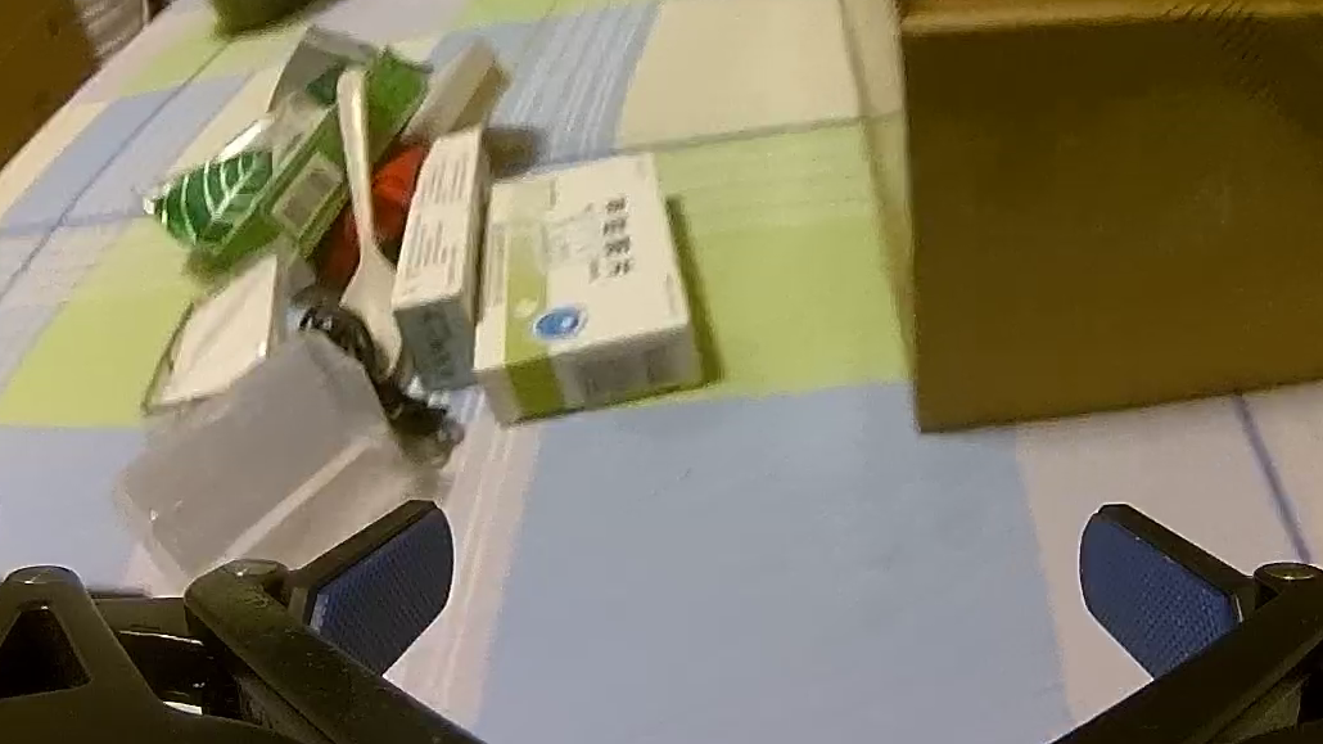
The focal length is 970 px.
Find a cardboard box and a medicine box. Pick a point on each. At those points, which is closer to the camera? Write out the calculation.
Cardboard box: at (1182, 190), depth ≈ 22.7 cm
Medicine box: at (591, 293), depth ≈ 31.5 cm
Comparison: 22.7 < 31.5
Closer to the camera: cardboard box
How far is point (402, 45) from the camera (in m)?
0.576
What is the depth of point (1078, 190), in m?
0.227
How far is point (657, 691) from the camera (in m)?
0.221
